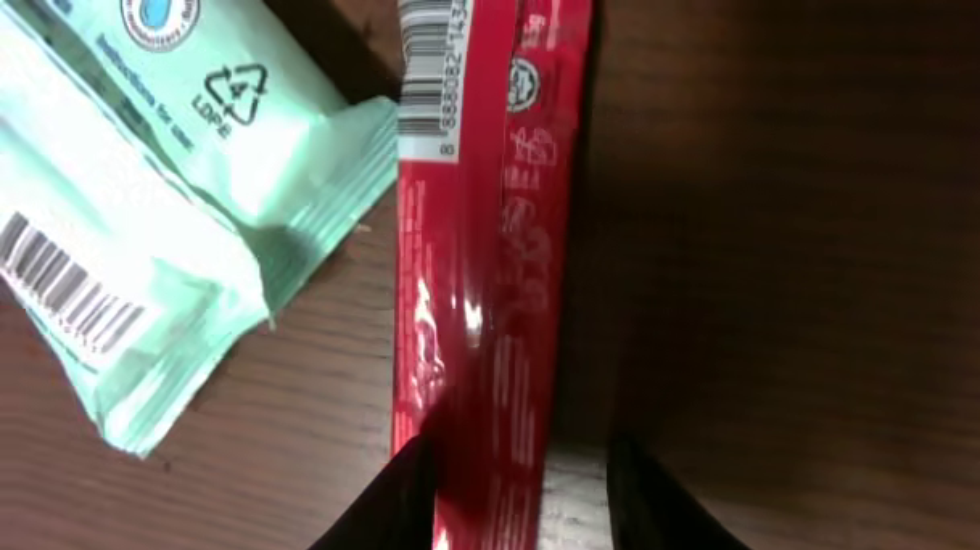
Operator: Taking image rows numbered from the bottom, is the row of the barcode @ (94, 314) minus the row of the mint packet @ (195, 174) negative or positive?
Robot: Negative.
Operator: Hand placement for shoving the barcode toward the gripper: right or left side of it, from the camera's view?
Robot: Left.
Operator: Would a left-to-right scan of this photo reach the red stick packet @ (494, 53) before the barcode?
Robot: No.
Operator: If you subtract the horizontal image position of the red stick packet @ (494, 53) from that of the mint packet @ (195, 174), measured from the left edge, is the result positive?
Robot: No.
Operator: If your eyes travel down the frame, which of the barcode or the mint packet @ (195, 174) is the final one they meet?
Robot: The barcode.
